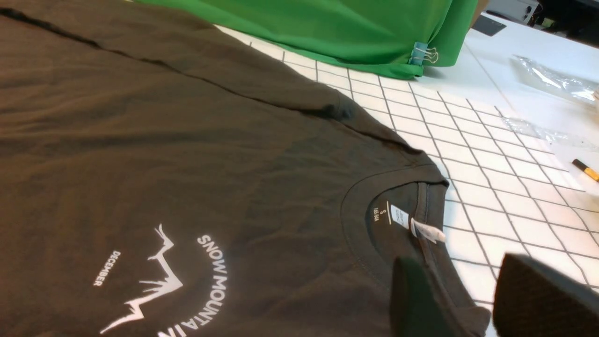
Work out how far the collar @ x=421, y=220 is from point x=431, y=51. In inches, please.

Approx. 14.2 inches.

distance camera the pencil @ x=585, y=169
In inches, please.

Approx. 21.0 inches.

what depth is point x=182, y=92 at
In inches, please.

Approx. 17.5 inches.

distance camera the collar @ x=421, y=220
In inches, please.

Approx. 14.4 inches.

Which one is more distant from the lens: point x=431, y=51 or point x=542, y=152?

Point x=431, y=51.

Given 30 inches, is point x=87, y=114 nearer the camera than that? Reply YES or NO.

YES.

